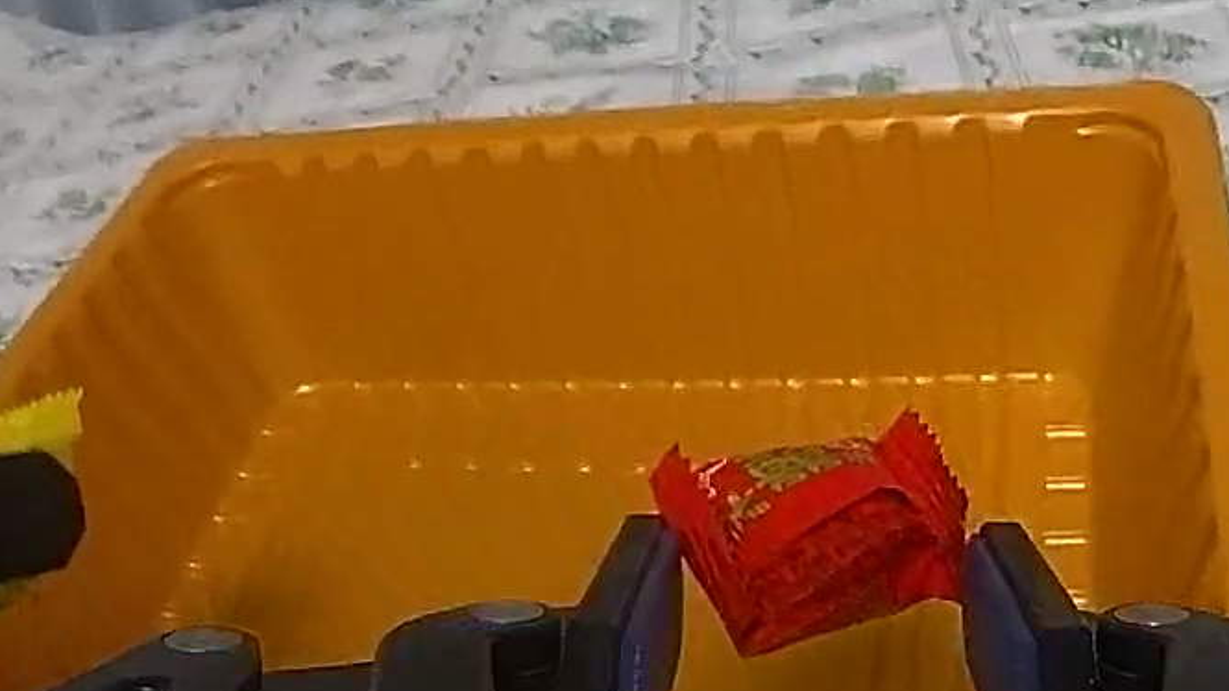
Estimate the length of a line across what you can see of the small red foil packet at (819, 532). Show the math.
True span ≈ 2.0 cm
Endpoints: (794, 445), (846, 625)
Span in pixels = √((846 − 794)² + (625 − 445)²) = 187 px
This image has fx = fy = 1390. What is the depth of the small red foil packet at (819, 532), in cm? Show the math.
Distance from the camera = focal length × true span / span in pixels = 1390 × 2.0 / 187 = 14.9 cm
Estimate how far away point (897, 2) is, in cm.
52.9
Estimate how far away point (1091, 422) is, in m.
0.31
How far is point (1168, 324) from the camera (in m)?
0.26
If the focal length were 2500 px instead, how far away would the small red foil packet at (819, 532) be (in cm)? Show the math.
Distance from the camera = focal length × true span / span in pixels = 2500 × 2.0 / 187 = 26.7 cm
